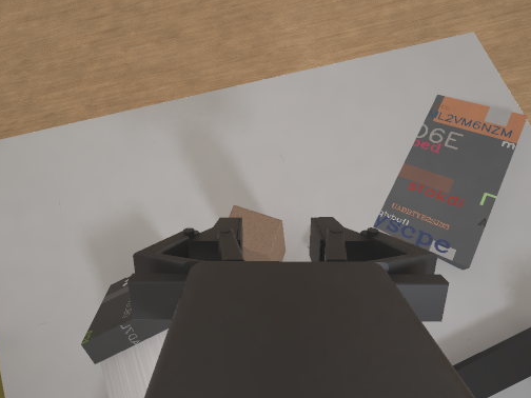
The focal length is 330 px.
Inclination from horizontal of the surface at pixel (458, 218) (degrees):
8
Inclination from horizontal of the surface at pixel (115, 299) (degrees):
52
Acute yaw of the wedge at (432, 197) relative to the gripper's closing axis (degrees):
59
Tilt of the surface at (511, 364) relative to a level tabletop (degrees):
0
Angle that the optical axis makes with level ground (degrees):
69
